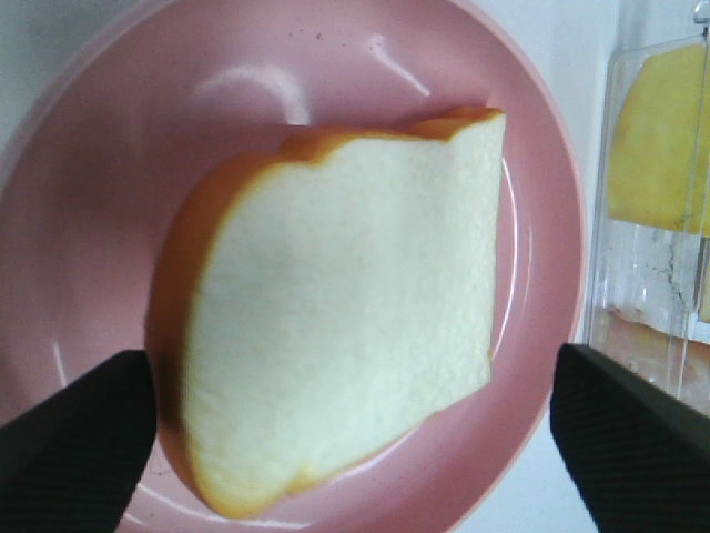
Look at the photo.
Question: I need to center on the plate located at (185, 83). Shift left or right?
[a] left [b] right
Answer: a

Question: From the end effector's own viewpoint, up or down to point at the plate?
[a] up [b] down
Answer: a

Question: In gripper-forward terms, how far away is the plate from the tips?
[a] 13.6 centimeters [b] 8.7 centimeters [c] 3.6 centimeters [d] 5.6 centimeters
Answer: d

